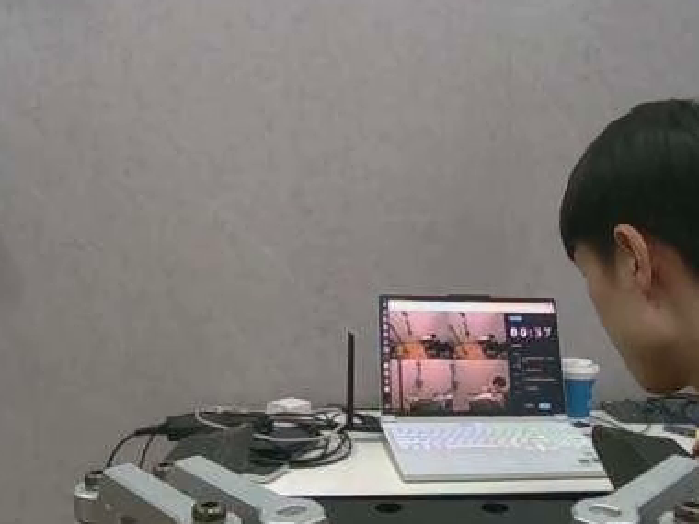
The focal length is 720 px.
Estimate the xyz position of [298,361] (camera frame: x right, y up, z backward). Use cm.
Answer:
(-10.4, -21.0, -152.8)

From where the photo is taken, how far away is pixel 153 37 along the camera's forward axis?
1.49 metres

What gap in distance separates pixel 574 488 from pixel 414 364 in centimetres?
38.3

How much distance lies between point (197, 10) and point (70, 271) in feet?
1.94

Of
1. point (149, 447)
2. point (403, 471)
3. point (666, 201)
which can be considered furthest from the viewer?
point (149, 447)

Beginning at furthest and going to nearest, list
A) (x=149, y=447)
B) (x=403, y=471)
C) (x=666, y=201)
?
(x=149, y=447)
(x=403, y=471)
(x=666, y=201)

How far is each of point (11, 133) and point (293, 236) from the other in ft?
1.94

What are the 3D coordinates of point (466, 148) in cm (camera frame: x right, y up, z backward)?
(25.3, 24.6, -154.4)

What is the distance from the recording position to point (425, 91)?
5.031 feet

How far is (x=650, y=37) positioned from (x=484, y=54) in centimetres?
38.3

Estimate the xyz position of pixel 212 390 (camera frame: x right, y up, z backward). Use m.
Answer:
(-0.283, -0.269, -1.515)

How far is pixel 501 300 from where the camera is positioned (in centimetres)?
139.2

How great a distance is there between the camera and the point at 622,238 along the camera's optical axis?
2.009 ft

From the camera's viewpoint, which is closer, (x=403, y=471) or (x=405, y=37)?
(x=403, y=471)

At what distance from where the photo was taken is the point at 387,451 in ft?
3.96

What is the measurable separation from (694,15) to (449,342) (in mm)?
946

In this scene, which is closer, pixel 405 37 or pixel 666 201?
pixel 666 201

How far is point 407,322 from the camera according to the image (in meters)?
1.35

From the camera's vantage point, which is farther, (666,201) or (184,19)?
(184,19)

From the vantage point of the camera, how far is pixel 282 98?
4.953 ft

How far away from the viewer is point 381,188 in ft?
5.02

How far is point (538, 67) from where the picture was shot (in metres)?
1.55

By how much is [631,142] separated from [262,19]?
1.07m
